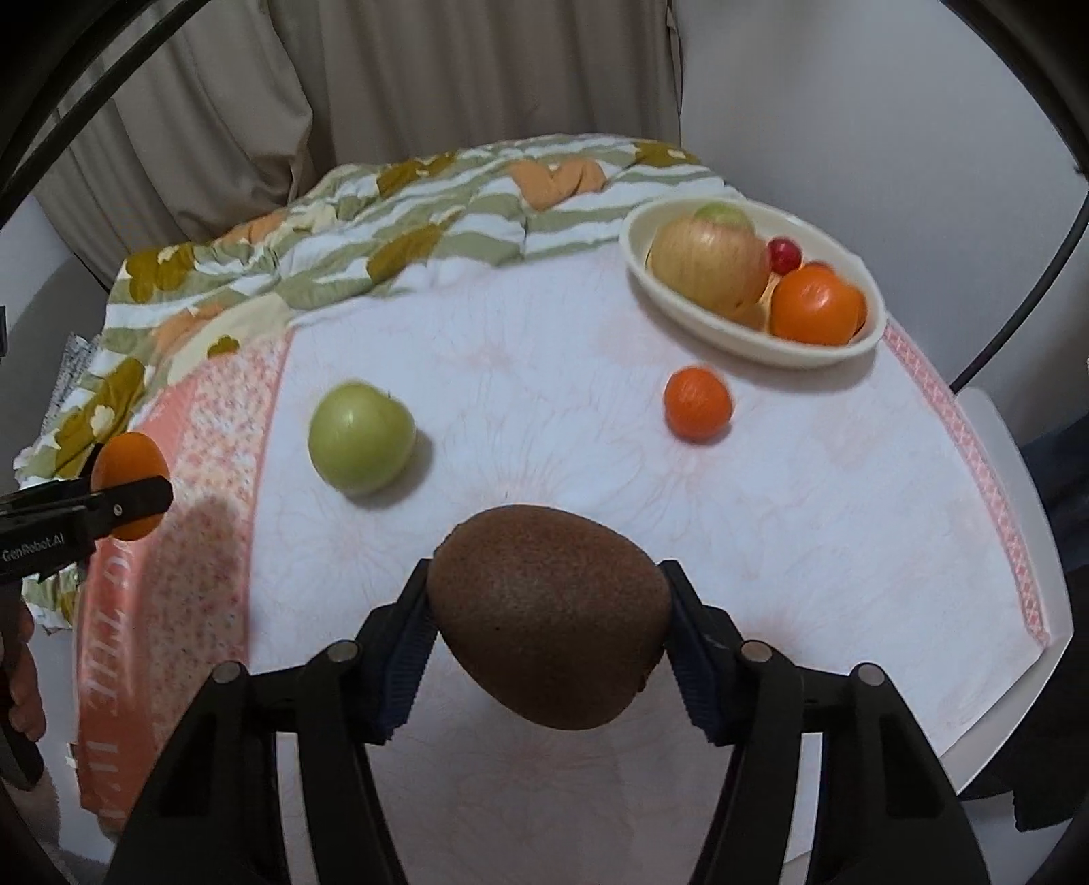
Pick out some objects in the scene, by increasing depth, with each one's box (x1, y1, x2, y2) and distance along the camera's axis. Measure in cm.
- green apple: [308, 381, 416, 496], 17.2 cm
- green apple: [694, 202, 755, 234], 23.6 cm
- small red fruit: [768, 237, 803, 276], 24.9 cm
- white oval bowl: [619, 197, 888, 369], 26.6 cm
- floral blanket: [16, 135, 723, 627], 69.3 cm

